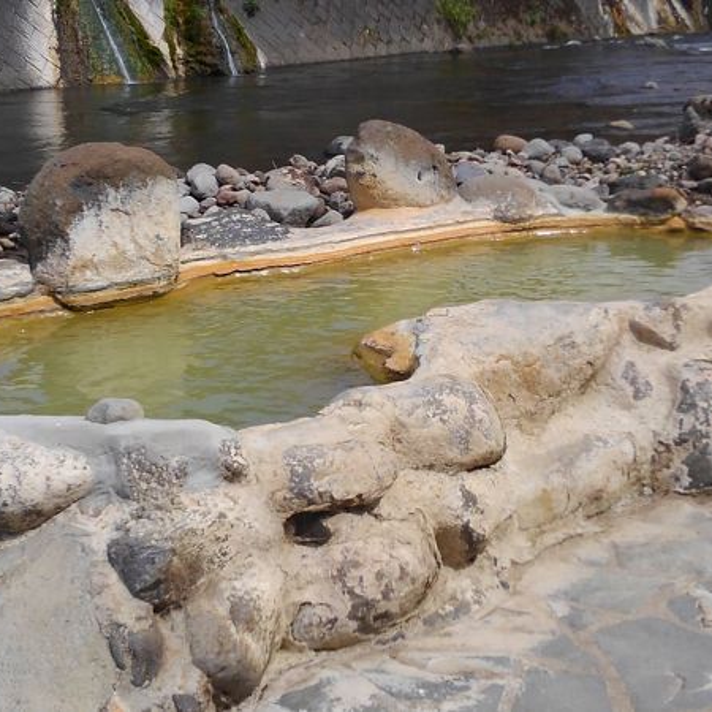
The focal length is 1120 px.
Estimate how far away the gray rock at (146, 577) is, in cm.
297.1
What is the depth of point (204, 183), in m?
9.352
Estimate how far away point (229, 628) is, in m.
2.959
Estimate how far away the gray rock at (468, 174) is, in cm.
990.6
